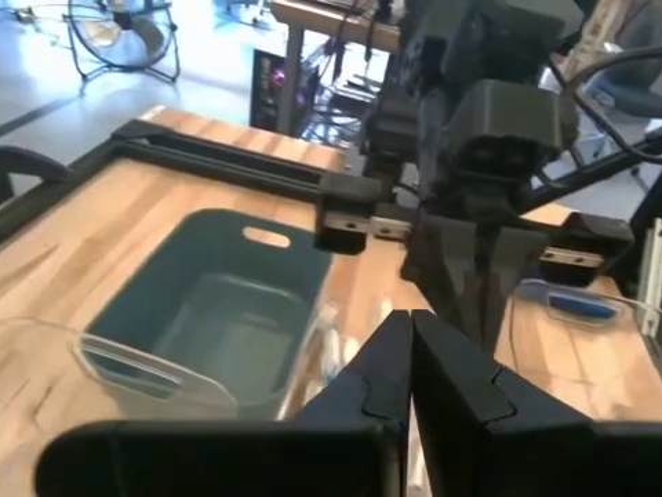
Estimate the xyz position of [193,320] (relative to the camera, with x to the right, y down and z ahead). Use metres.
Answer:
(-0.129, 0.069, 0.437)

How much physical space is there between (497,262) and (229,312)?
0.292 m

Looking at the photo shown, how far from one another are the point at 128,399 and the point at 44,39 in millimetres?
3874

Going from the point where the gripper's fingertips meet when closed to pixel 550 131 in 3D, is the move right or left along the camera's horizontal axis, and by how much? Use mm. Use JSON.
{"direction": "right", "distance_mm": 88}

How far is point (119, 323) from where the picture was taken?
34.5cm

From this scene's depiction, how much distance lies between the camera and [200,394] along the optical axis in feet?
0.909

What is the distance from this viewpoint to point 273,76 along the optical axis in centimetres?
242.0

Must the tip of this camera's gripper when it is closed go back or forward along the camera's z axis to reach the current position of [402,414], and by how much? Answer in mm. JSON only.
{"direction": "back", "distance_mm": 50}

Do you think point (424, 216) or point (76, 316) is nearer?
point (424, 216)

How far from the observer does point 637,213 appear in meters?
0.560

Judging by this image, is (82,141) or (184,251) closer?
(184,251)

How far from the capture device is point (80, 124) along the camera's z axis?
8.199ft

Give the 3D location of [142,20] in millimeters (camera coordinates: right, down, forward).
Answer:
(-1225, -1496, 3051)

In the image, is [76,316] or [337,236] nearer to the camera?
[337,236]

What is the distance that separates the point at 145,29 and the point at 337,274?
10.416 feet

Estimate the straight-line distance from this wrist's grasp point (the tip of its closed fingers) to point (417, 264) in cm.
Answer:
15.0

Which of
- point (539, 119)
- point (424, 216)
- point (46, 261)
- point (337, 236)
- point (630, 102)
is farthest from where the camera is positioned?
point (630, 102)

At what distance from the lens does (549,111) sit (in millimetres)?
214

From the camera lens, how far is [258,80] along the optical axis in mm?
2488

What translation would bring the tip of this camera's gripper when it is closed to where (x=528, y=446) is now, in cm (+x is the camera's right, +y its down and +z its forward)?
(0.0, 0.1, -6.3)

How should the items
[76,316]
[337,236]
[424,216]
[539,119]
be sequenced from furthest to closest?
[76,316]
[337,236]
[424,216]
[539,119]

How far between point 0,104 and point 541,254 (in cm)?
304.3

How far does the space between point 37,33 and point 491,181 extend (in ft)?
13.505

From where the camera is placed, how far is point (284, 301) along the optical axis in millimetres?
471

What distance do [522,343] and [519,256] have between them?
0.282 meters

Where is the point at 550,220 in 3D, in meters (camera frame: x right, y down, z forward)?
(0.351, -0.045, 0.682)

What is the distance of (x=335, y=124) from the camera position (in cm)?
249.5
